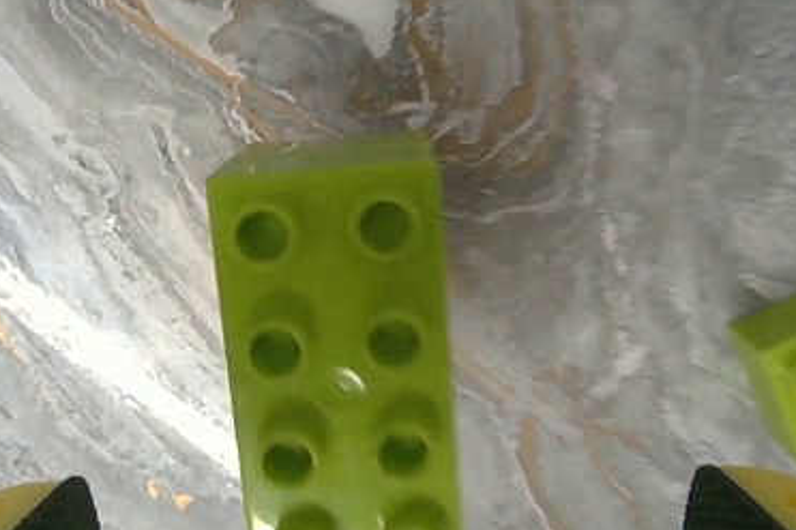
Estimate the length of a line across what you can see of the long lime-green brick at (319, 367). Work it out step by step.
Physical size ≈ 3.1 cm
Edges: (228, 374), (450, 358)
Size in pixels = sqrt((450 - 228)^2 + (374 - 358)^2) = 223 px
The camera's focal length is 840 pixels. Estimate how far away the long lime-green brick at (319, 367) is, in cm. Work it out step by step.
Distance = focal length * physical size / size in pixels = 840 * 3.1 / 223 = 11.7 cm
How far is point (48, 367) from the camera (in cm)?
19.8
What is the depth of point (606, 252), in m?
0.19
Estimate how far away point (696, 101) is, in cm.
18.8
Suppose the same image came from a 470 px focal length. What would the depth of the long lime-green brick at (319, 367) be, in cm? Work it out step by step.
Distance = focal length * physical size / size in pixels = 470 * 3.1 / 223 = 6.5 cm
